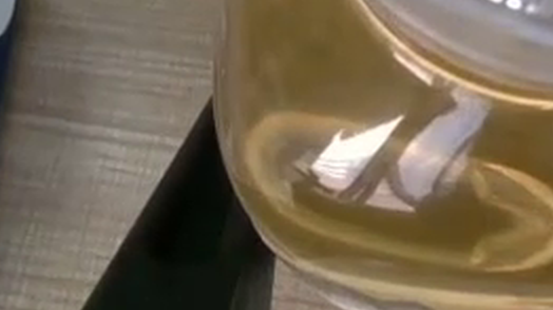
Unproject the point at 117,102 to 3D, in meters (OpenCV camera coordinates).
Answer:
(-0.046, -0.016, 0.210)

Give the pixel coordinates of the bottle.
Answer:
(513, 173)

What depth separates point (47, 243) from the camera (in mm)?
201

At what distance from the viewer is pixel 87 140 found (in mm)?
208

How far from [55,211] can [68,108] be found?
0.030 meters

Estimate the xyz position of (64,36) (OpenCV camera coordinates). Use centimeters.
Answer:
(-6.4, -3.7, 21.8)

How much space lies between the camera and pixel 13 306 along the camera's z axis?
19.7cm

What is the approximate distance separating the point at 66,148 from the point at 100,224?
25 millimetres

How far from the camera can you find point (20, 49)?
21.9 cm

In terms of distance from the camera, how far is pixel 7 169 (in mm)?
209

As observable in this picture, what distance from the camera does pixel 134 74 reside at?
212 millimetres

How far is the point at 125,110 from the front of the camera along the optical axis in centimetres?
20.9

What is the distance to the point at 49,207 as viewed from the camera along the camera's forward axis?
20.4cm
